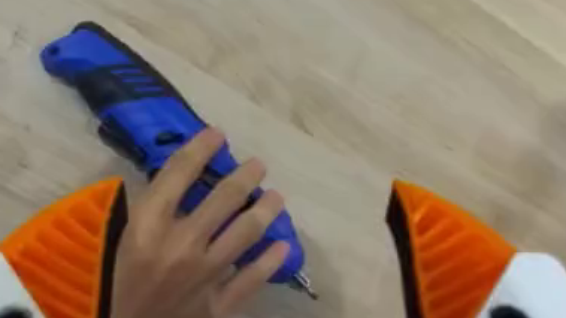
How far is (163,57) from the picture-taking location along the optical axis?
31.6 centimetres

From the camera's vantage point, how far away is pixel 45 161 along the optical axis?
0.30 meters

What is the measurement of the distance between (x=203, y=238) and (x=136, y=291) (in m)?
0.04

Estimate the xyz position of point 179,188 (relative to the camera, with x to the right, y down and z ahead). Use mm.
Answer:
(-51, 15, 268)

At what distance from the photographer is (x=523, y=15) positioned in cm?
39.8

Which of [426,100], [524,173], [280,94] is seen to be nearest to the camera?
[280,94]

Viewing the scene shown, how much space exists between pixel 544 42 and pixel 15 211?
375 mm

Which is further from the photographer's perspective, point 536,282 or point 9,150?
point 9,150

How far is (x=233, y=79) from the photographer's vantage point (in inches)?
13.14

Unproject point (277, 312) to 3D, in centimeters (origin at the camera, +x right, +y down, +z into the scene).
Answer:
(-0.5, 10.8, 37.8)

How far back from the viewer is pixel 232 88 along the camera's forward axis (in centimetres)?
33.5

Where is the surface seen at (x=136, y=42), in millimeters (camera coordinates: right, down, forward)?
(-84, -67, 310)

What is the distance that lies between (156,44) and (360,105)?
139 millimetres

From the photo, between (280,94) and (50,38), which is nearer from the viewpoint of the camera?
(50,38)

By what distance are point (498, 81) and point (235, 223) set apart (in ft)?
0.75

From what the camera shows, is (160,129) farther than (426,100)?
No

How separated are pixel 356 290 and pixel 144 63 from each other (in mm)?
221

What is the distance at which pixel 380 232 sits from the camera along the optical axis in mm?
394

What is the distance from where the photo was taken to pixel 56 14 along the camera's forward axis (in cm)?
29.2

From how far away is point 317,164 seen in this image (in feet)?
1.20

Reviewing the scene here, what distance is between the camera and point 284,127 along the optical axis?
0.35 meters

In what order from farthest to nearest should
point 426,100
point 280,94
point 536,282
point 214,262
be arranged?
point 426,100
point 280,94
point 214,262
point 536,282

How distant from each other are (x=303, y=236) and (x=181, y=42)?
0.15 m
